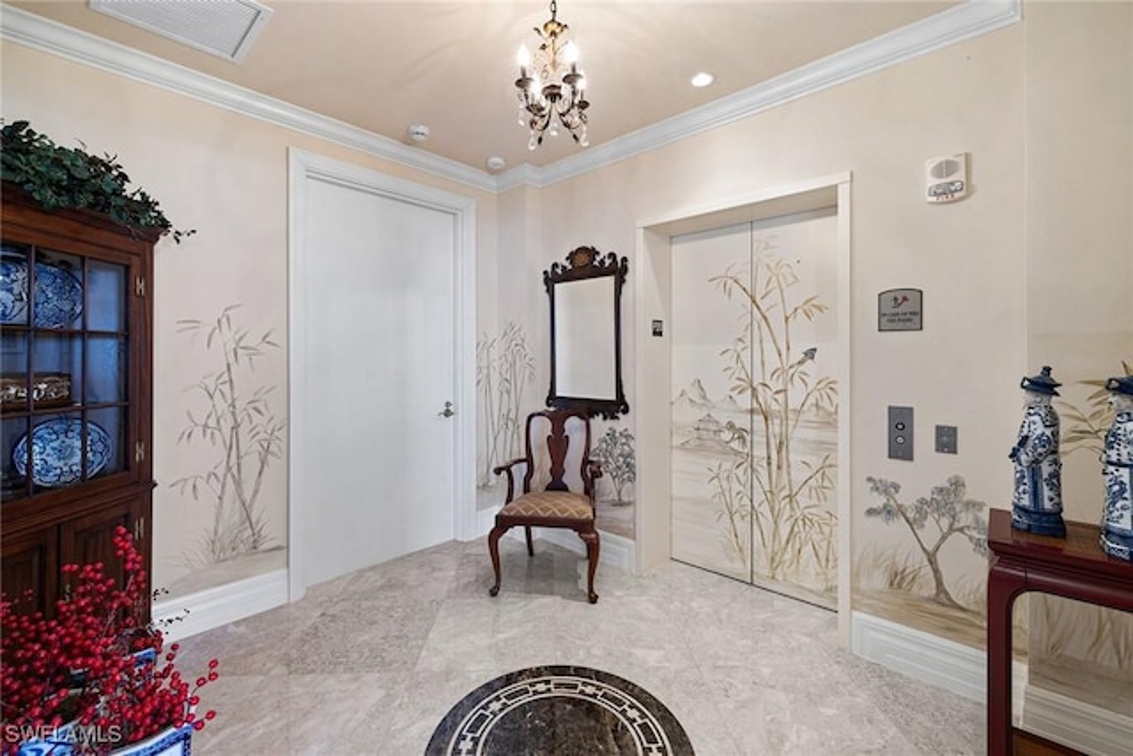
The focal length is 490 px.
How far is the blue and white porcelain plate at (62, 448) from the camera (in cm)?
181.3
